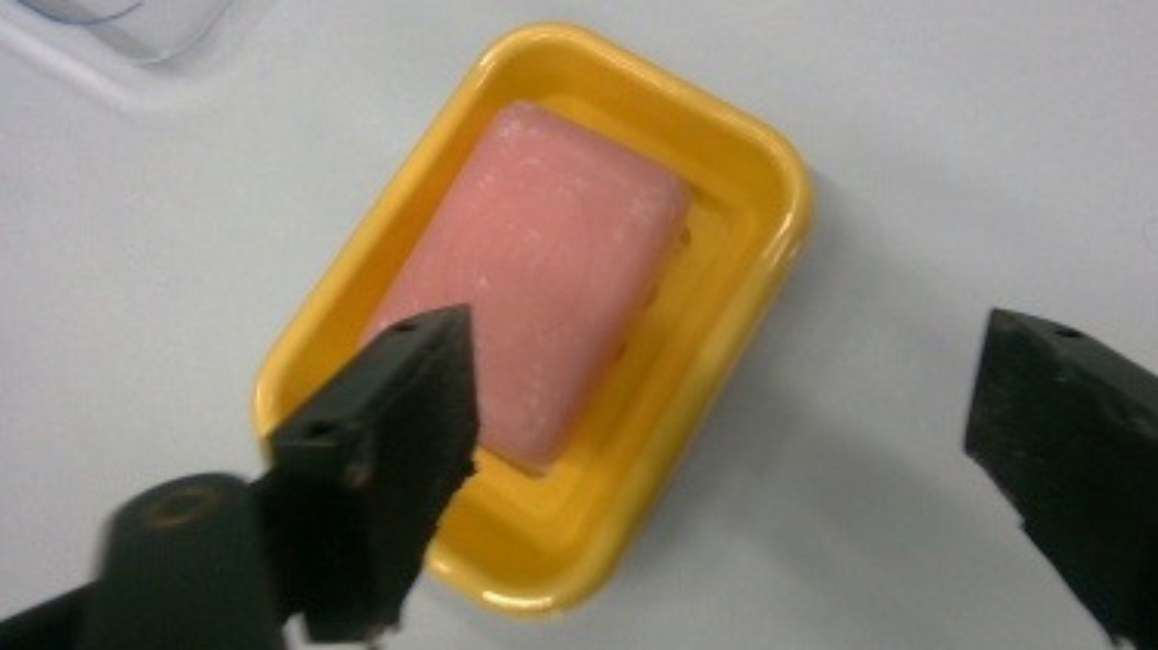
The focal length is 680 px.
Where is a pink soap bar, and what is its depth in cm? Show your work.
Pixel: (552, 227)
Opposite edges: (428, 224), (620, 332)
Size in pixels = sqrt((620 - 428)**2 + (332 - 224)**2) = 220 px
Actual size ~ 5.1 cm
Distance from the camera = focal length * actual size / size in pixels = 680 * 5.1 / 220 = 15.8 cm
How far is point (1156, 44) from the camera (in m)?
0.208
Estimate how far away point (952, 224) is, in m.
0.197
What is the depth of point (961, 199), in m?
0.199
